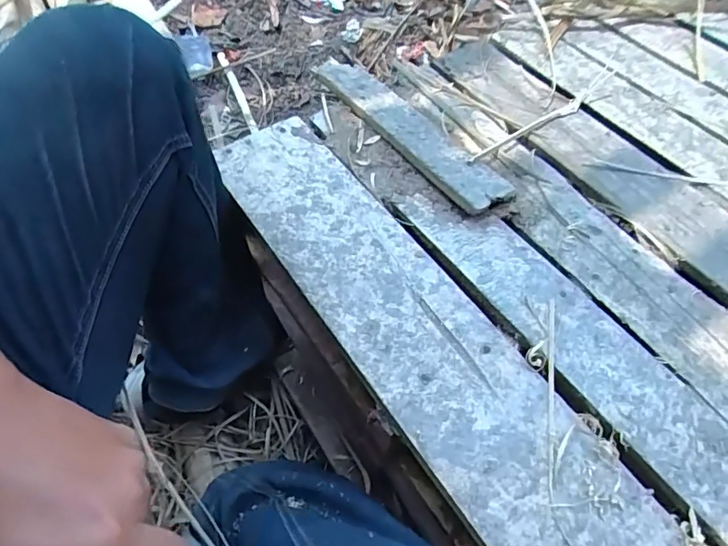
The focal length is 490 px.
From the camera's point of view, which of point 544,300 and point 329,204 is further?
point 329,204

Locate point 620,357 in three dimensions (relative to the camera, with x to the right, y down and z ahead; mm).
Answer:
(216, 71, 415)

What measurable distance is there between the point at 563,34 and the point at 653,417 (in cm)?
55.5

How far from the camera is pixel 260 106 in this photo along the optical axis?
1087mm

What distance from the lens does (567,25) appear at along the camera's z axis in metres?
0.706

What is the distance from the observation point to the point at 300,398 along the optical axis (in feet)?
2.110

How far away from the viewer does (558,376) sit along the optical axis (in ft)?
1.350

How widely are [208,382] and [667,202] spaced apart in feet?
1.748

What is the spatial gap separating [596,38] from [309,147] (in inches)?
17.83

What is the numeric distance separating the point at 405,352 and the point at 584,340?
0.155 meters

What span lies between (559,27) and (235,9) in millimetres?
892

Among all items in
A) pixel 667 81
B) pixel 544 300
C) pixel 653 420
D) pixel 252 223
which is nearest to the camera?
pixel 653 420

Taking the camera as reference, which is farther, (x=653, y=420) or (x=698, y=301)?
(x=698, y=301)

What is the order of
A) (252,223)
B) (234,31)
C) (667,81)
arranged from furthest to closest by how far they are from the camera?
1. (234,31)
2. (667,81)
3. (252,223)

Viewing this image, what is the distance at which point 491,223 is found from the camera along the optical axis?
49.7cm

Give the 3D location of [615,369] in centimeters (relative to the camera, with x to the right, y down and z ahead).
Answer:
(20.8, 8.0, 40.8)

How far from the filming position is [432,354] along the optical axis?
412 mm

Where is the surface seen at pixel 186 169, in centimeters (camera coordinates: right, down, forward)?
(-14.4, -8.4, 40.1)

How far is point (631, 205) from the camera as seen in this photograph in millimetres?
515

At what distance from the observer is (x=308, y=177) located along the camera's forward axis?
0.527m

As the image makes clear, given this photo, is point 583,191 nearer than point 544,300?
No

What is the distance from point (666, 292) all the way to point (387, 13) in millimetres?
1042

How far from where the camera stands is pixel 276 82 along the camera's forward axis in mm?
1138
